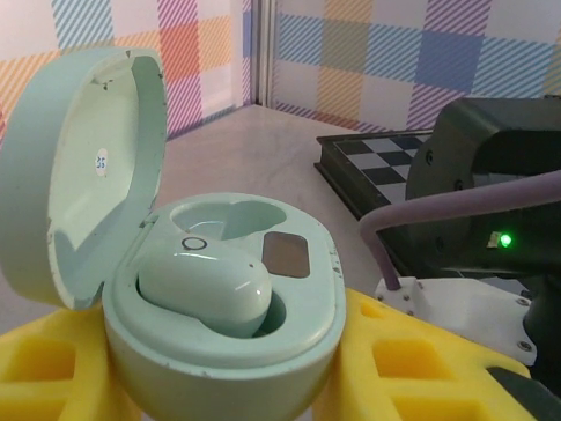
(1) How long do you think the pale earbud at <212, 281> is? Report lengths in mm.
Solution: Approx. 20 mm
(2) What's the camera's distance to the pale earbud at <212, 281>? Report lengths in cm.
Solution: Approx. 6.5 cm
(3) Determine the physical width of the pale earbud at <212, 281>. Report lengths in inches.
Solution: Approx. 0.5 in
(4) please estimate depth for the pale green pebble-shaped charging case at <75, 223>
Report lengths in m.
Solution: Approx. 0.081 m
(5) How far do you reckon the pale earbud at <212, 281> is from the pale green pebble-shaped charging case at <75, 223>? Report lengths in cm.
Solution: Approx. 3.0 cm
